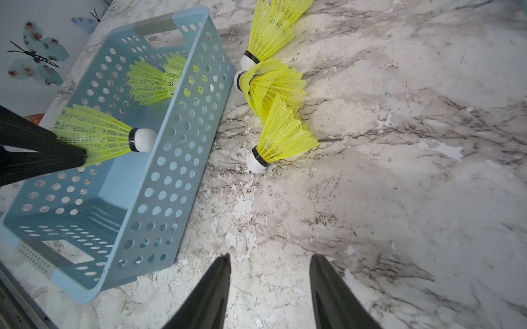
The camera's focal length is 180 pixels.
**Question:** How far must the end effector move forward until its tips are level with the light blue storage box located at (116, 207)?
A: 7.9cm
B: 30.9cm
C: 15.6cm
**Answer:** C

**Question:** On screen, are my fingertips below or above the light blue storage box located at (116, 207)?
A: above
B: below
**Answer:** B

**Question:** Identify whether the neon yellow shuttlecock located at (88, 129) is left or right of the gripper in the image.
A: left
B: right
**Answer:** A

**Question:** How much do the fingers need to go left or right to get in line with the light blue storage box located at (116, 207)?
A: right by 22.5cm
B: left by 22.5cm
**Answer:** B

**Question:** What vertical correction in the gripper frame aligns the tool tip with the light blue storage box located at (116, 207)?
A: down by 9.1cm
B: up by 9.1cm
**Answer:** A

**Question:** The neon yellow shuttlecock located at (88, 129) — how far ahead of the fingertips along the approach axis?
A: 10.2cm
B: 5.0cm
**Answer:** A

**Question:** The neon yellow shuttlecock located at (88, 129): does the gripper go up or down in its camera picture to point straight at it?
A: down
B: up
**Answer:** B

